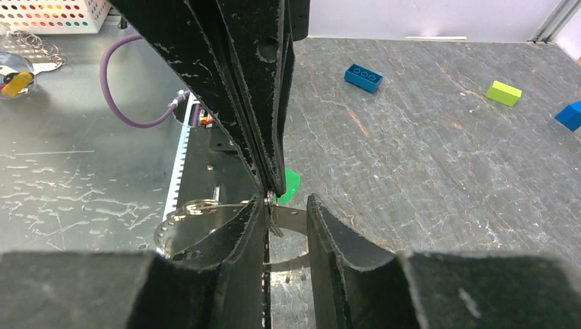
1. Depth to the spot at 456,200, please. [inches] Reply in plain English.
I'd say 16.6 inches.
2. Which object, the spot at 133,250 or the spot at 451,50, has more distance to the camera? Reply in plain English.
The spot at 451,50 lies farther out.
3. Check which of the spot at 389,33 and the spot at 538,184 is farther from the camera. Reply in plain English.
The spot at 389,33 is the farther one.
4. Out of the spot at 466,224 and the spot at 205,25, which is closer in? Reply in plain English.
The spot at 205,25 is in front.
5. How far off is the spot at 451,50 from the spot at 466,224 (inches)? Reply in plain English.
I get 17.4 inches.
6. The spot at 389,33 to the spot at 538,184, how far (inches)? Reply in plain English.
My estimate is 19.0 inches.
